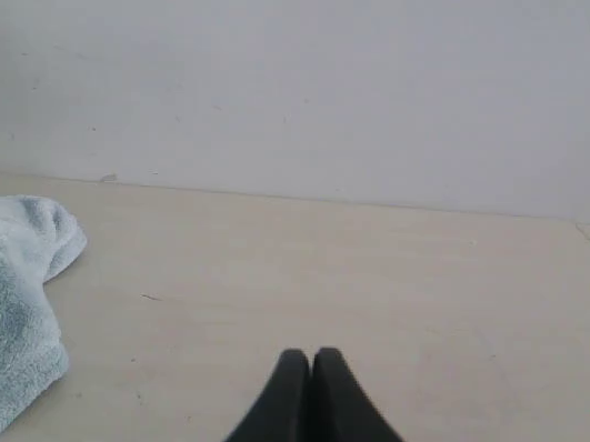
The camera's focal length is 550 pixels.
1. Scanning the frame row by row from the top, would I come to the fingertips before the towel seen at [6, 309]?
No.
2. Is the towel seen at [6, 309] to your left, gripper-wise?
Yes.
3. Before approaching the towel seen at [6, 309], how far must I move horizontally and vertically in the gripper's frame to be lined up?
Left by 8.3 inches, down by 4.1 inches.
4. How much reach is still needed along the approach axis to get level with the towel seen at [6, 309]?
About 9.6 inches.
